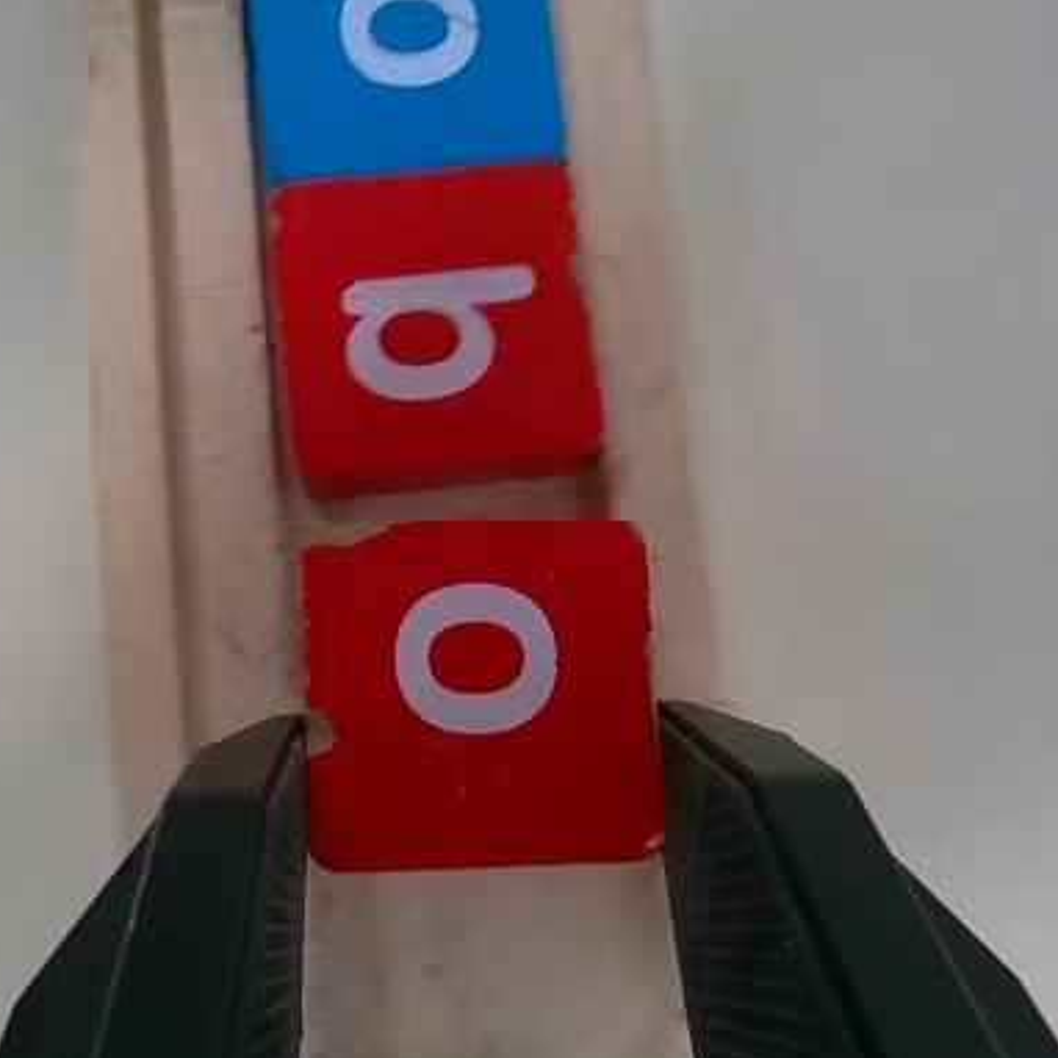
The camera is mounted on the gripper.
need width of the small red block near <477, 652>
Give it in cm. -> 3.0 cm wide.
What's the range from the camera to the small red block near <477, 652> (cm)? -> About 9.7 cm from the camera.
